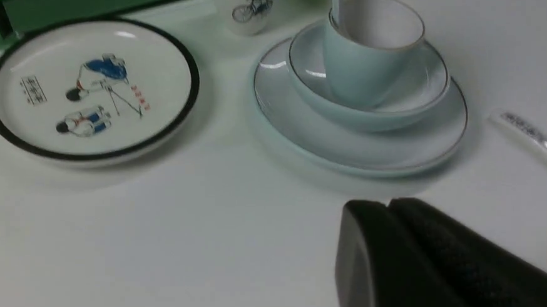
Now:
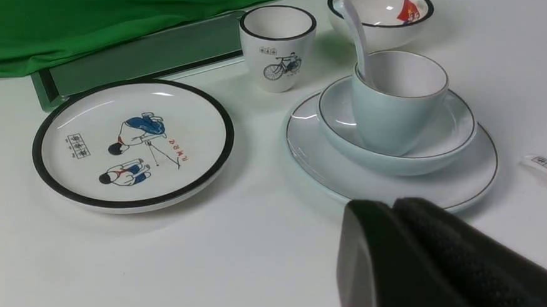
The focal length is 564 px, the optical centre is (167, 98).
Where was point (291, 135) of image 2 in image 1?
[259, 85]
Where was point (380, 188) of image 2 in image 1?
[348, 144]
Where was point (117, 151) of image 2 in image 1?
[76, 97]
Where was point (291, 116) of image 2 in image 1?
[260, 64]
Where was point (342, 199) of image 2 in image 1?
[310, 155]
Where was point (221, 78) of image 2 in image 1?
[188, 18]
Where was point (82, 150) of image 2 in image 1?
[38, 95]
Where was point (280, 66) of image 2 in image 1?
[250, 8]
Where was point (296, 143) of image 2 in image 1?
[263, 93]
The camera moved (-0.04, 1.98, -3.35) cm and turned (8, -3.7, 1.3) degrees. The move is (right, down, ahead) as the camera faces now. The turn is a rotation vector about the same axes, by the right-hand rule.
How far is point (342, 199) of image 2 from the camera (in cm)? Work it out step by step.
Match in image 1: (310, 155)
Lens distortion: small
Corrected for the turn = (310, 155) rotated by (-8, 3.7, -1.3) degrees = (356, 234)
Disparity in y = 234 - 199 = 35 px
Pixels from centre = 234 - 98 = 136 px
Depth = (focal length × move down - pixels from centre × move ahead) / disparity = (564 × 1.98 - 136 × (-3.35)) / 35 = (1116.72 - (-455.6)) / 35 = 1572.32 / 35 = 44.9 cm
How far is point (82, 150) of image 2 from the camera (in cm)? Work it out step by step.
Match in image 1: (38, 95)
Lens distortion: small
Corrected for the turn = (38, 95) rotated by (-8, 3.7, -1.3) degrees = (76, 176)
Disparity in y = 176 - 150 = 26 px
Pixels from centre = 176 - 98 = 78 px
Depth = (focal length × move down - pixels from centre × move ahead) / disparity = (564 × 1.98 - 78 × (-3.35)) / 26 = (1116.72 - (-261.3)) / 26 = 1378.02 / 26 = 53.0 cm
